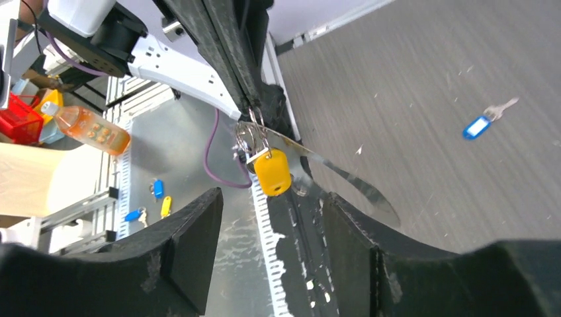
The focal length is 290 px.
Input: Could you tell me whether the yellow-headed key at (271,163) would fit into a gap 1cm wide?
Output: no
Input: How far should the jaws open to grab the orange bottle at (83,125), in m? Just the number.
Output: 0.077
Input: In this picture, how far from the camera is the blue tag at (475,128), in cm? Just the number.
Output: 46.6
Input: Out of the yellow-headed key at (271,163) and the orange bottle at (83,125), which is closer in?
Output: yellow-headed key
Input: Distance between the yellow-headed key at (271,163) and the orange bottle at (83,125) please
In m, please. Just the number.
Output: 0.685
